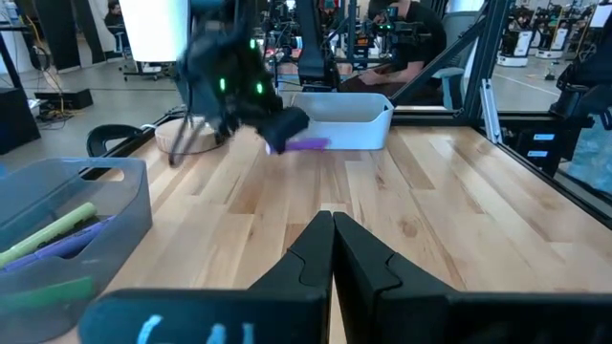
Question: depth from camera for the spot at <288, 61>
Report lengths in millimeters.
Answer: 1757mm.

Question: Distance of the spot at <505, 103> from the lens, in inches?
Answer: 122.0in.

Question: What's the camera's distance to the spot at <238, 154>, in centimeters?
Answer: 58.7cm.

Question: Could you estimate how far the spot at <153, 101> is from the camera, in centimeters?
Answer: 386.5cm.

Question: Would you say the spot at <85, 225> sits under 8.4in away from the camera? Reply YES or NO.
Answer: NO.

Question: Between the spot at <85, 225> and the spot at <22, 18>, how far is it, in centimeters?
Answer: 494.3cm.

